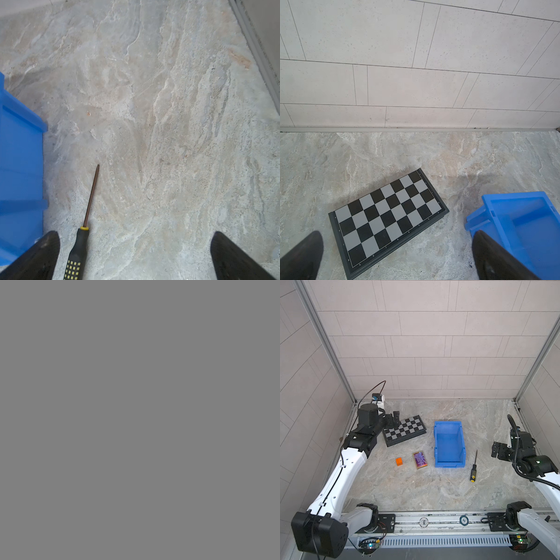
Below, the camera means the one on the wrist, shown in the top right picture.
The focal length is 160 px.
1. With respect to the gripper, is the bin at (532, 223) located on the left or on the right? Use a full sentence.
Horizontally, the bin at (532, 223) is offset from the gripper to the right.
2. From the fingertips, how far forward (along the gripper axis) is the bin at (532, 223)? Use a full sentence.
The bin at (532, 223) lies ahead of the gripper tips, along the gripper axis, by 18.3 cm.
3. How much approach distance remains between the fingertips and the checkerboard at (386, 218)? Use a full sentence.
The along-axis distance from the fingertips to the checkerboard at (386, 218) works out to 17.9 cm.
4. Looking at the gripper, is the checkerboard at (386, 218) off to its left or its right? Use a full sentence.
To grasp the checkerboard at (386, 218), the jaws have to slide left.
